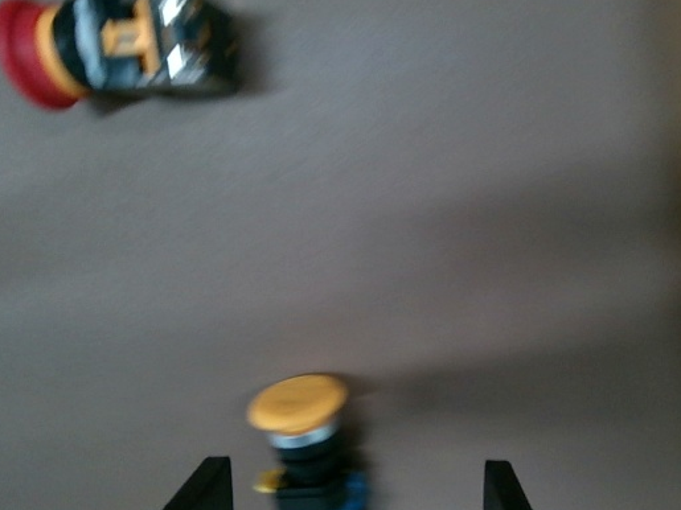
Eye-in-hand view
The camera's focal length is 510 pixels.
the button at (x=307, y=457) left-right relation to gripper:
left
